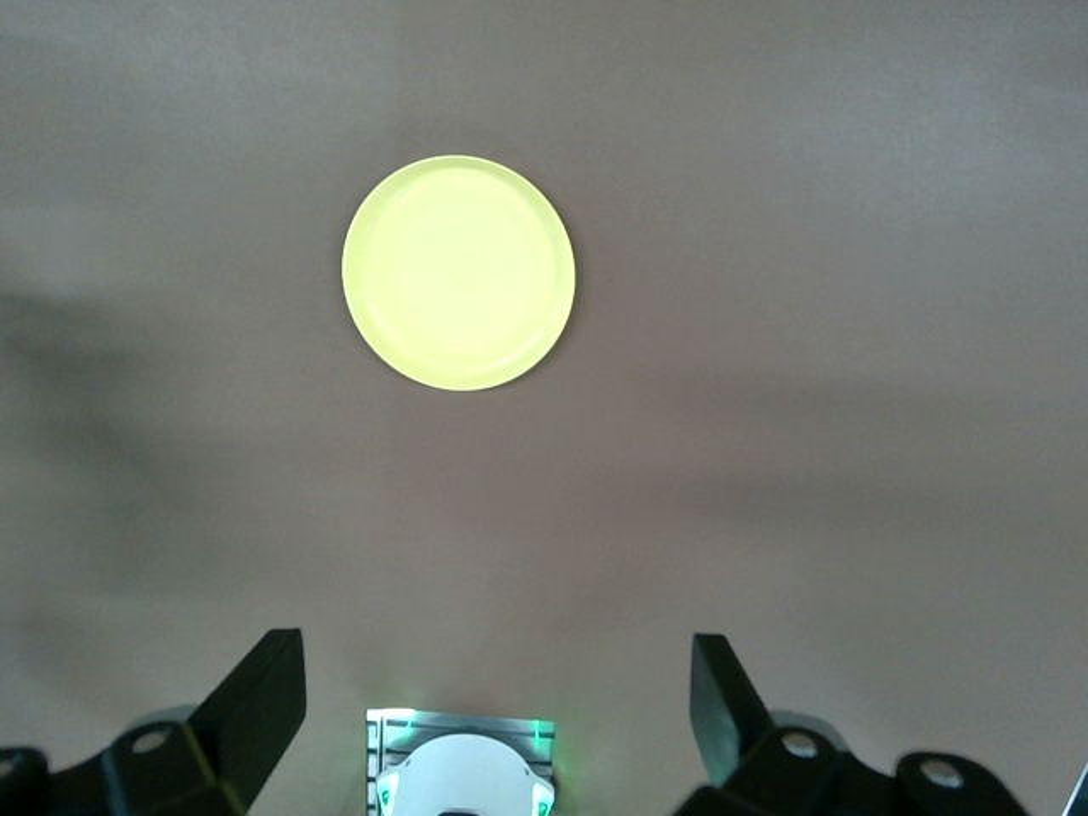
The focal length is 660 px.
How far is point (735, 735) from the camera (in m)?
0.114
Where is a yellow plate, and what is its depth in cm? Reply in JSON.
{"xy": [459, 259], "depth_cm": 53.2}
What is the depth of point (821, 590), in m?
0.630
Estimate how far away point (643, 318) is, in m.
0.550
